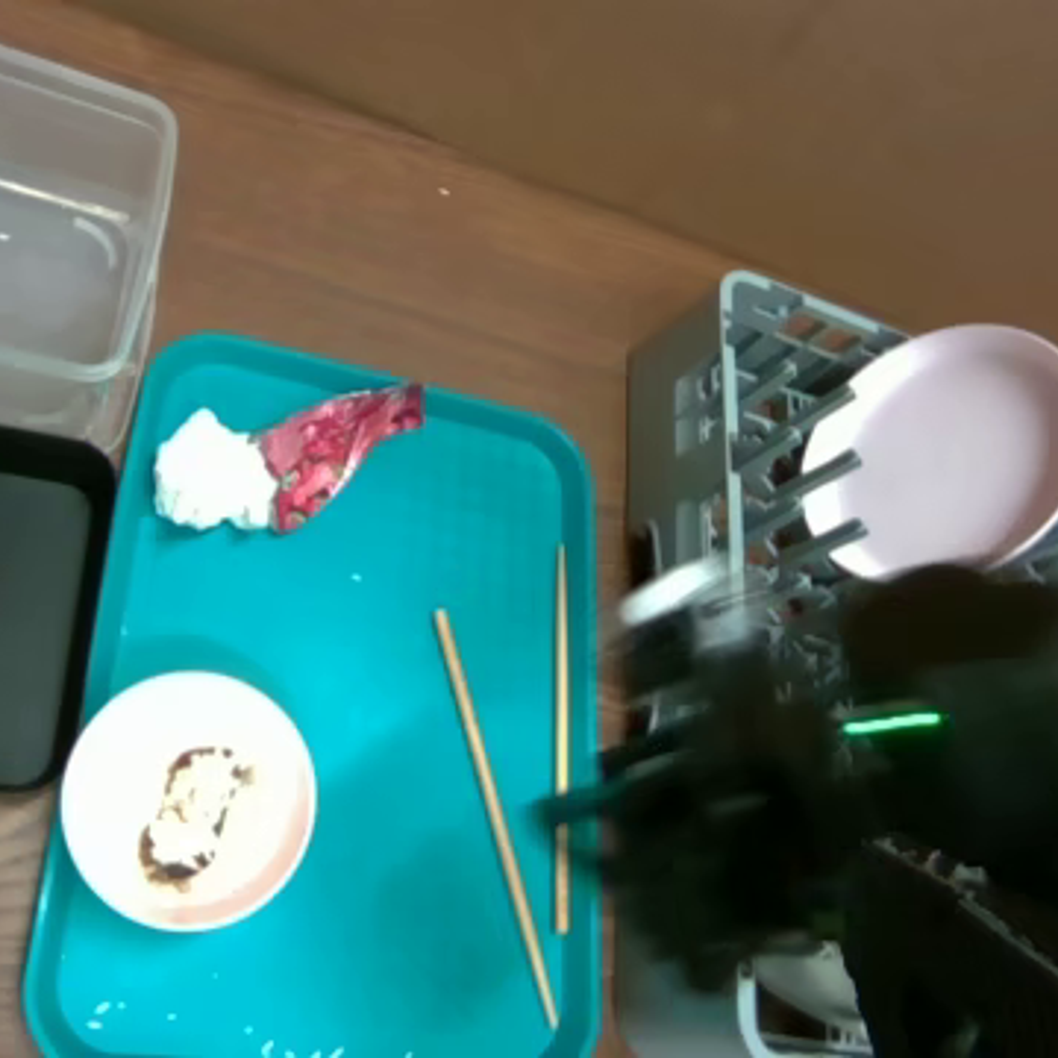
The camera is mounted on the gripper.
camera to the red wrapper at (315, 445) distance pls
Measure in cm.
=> approximately 56.0 cm
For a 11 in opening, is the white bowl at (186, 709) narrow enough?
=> yes
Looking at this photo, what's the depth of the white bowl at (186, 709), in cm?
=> approximately 48.7 cm
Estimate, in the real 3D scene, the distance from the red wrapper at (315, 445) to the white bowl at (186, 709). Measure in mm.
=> approximately 170 mm
